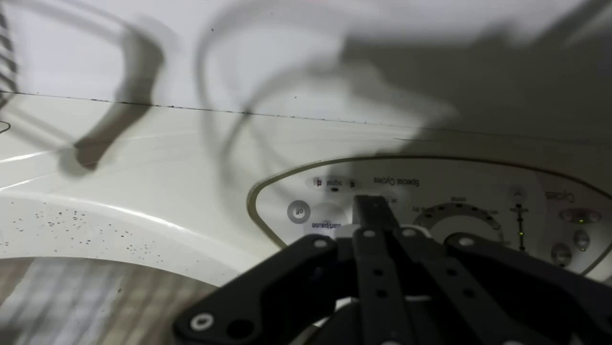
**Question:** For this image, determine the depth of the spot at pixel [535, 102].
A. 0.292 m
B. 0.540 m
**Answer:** A

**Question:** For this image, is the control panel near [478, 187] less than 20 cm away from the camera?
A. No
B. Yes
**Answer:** A

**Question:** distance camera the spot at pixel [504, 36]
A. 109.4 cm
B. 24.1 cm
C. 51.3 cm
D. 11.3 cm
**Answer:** B

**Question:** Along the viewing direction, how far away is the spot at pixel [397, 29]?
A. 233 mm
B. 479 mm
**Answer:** A

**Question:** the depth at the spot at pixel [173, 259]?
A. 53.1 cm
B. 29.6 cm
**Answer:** B

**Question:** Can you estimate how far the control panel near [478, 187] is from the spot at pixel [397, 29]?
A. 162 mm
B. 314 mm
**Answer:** A

